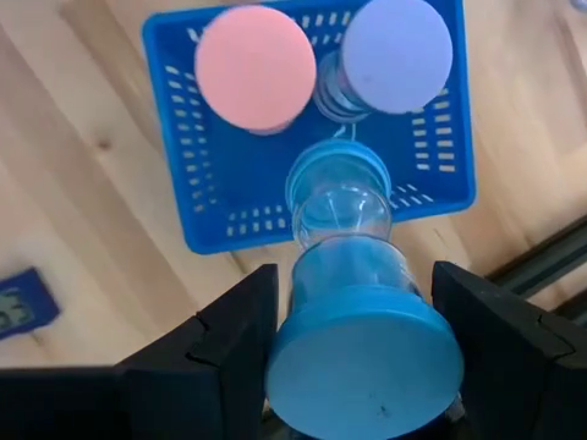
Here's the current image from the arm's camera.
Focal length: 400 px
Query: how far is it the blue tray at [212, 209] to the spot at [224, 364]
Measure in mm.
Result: 159 millimetres or so.
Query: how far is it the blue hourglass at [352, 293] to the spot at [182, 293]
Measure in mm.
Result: 207 millimetres or so.
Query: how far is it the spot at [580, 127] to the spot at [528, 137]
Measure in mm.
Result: 39 millimetres or so.
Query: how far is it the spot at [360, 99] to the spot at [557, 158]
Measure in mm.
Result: 193 millimetres or so.
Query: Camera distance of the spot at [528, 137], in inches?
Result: 10.2 inches.
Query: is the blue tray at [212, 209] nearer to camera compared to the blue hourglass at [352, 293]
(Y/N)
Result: N
